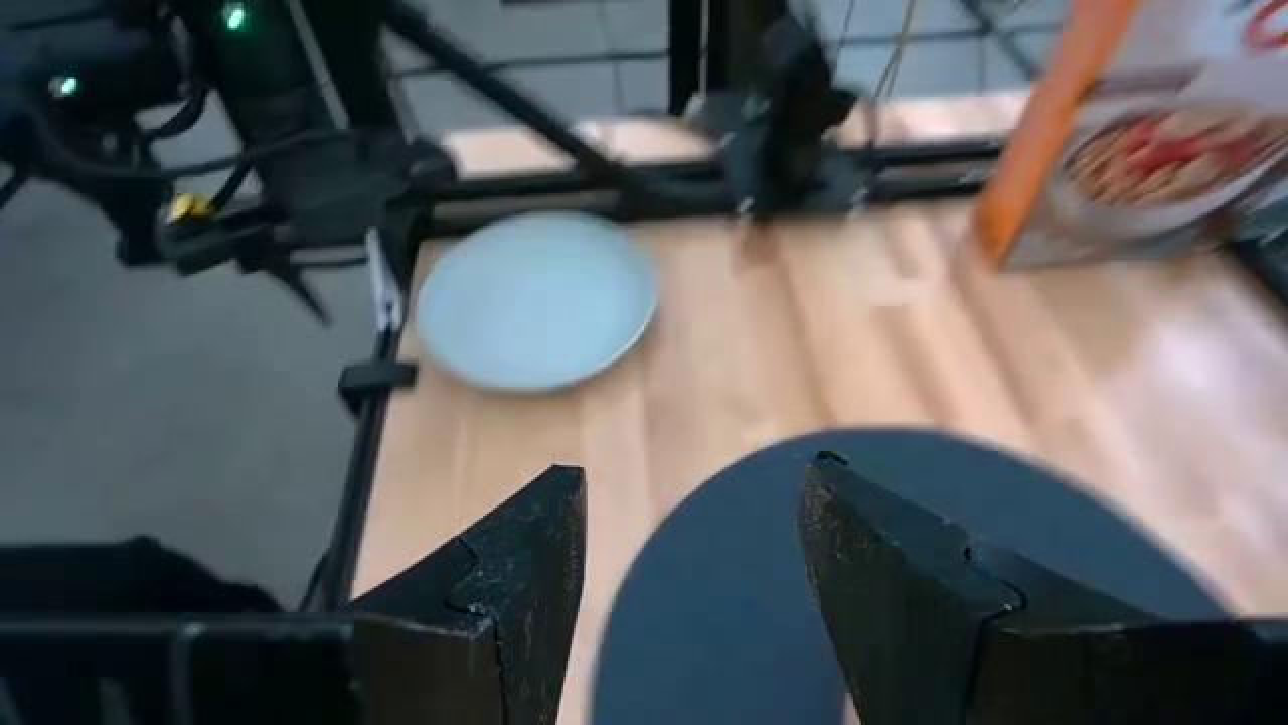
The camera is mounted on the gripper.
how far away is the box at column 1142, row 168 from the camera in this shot 482 mm
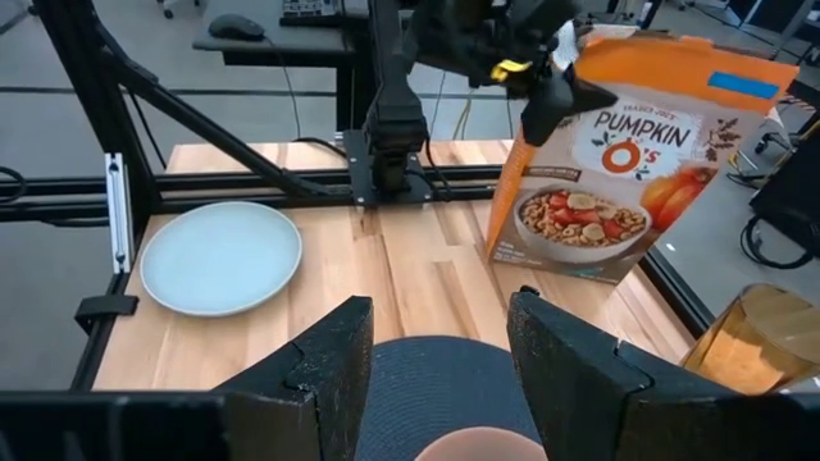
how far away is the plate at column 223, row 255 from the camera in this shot 555 mm
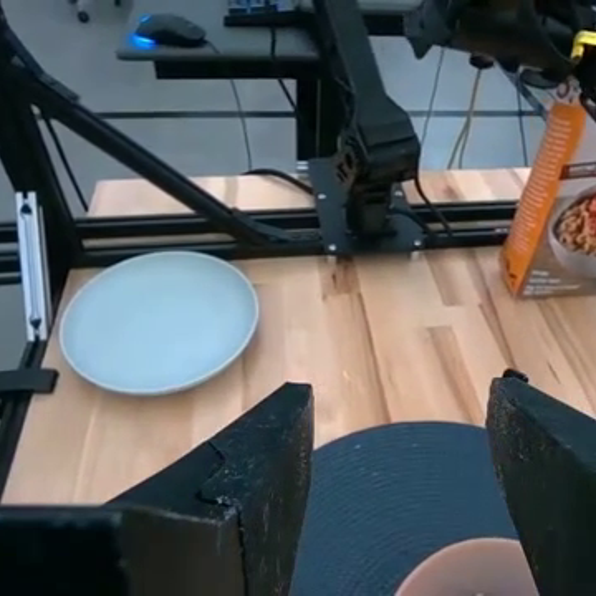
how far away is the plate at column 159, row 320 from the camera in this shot 568 mm
